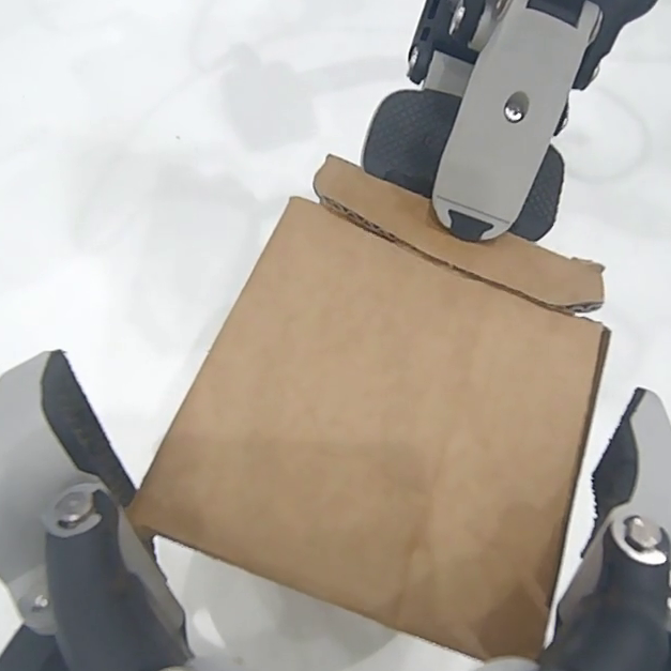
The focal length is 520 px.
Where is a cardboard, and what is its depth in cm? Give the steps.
Position in the image: (377, 436)
Edges: (219, 334), (576, 480)
Apparent span = √((576 − 219)² + (480 − 334)²) = 386 px
Actual span ≈ 8.2 cm
Depth = focal length × actual span ÷ apparent span = 520 × 8.2 ÷ 386 = 11.0 cm
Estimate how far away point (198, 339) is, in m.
0.19
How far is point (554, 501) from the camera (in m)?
0.11
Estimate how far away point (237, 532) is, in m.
0.09
